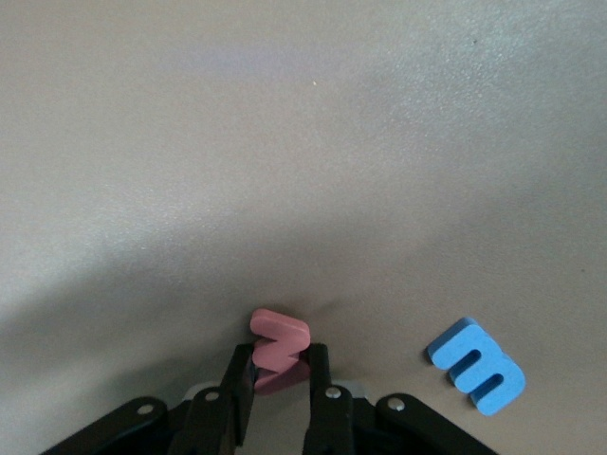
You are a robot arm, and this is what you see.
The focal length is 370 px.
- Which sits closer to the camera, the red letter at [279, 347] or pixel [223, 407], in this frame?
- Pixel [223, 407]
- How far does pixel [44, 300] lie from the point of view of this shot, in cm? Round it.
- 16 cm
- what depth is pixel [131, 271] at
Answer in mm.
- 160 mm
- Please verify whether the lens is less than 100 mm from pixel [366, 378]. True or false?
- False
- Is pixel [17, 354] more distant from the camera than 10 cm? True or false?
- True
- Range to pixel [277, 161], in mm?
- 148 mm
